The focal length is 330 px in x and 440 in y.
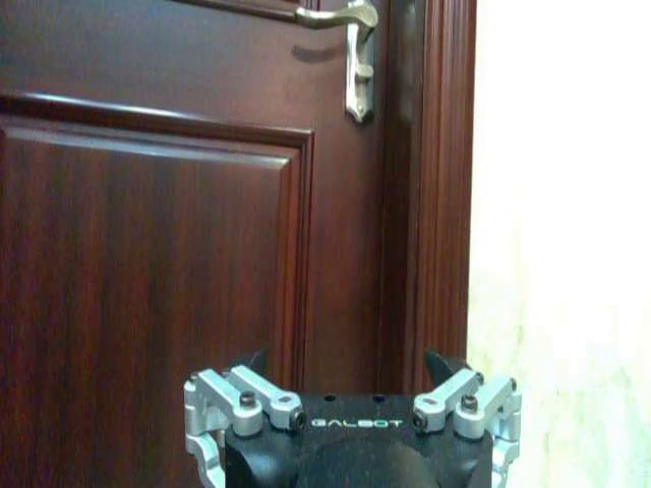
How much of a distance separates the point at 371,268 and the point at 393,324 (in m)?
0.079

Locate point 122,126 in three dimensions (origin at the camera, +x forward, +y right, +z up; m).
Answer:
(0.449, -0.283, 0.122)

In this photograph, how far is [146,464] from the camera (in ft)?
1.495

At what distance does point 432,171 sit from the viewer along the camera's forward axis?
1.358ft

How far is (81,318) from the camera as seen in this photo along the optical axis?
1.442 ft

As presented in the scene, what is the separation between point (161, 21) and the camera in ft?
1.512

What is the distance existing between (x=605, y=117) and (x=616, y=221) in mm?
114

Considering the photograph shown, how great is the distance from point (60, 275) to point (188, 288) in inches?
6.36

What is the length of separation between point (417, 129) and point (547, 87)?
0.658ft

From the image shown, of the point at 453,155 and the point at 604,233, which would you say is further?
the point at 604,233

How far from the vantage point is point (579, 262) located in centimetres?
46.4

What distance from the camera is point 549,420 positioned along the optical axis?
0.451 metres

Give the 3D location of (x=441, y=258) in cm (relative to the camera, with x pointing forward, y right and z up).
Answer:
(41.1, 14.0, -1.2)

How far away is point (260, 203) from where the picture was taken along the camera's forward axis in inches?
19.04

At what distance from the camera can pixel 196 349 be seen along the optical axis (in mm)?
468

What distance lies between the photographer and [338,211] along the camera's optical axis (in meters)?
0.502

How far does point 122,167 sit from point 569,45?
638mm

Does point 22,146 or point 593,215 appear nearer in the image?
point 22,146

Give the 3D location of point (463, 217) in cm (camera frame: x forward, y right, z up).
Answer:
(41.1, 16.6, 2.7)

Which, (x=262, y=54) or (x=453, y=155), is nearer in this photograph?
(x=453, y=155)

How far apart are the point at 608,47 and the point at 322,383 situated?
55.8 cm
